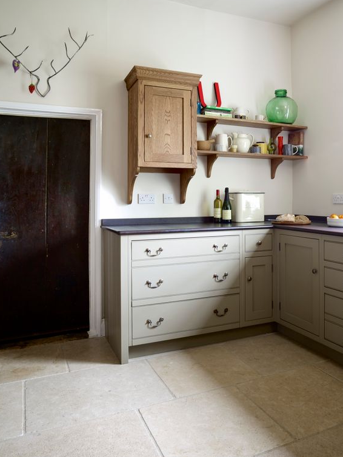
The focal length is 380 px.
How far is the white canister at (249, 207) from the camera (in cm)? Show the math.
Edges: (231, 207), (264, 207)
Actual size ≈ 28.6 cm
Apparent size = 264 − 231 = 33 px
Depth = focal length × actual size / apparent size = 380 × 28.6 / 33 = 329.3 cm
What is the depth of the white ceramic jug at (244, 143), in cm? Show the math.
Edges: (243, 133), (243, 153)
Actual size ≈ 17.9 cm
Apparent size = 153 − 133 = 20 px
Depth = focal length × actual size / apparent size = 380 × 17.9 / 20 = 340.1 cm
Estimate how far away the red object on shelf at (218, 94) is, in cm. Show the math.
Edges: (215, 82), (219, 107)
Actual size ≈ 23.4 cm
Apparent size = √((219 − 215)² + (107 − 82)²) = 25 px
Depth = focal length × actual size / apparent size = 380 × 23.4 / 25 = 355.7 cm
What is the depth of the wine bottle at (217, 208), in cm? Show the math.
Edges: (218, 189), (217, 222)
Actual size ≈ 28.7 cm
Apparent size = √((218 − 217)² + (222 − 189)²) = 33 px
Depth = focal length × actual size / apparent size = 380 × 28.7 / 33 = 330.5 cm
